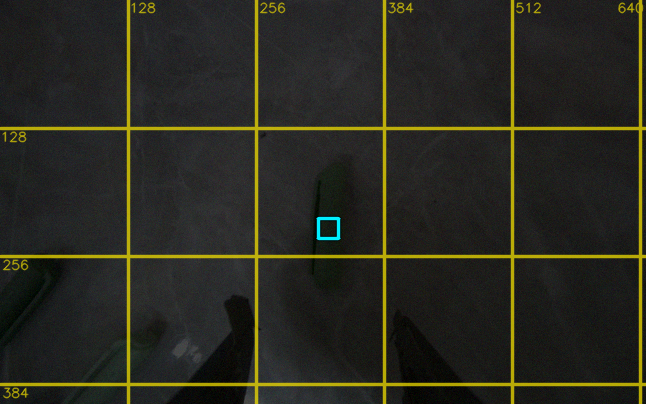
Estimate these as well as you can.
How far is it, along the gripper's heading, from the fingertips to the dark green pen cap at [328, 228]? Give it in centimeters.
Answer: 3.4 cm
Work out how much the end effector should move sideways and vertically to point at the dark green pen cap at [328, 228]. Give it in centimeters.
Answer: Right 0.4 cm, up 2.5 cm
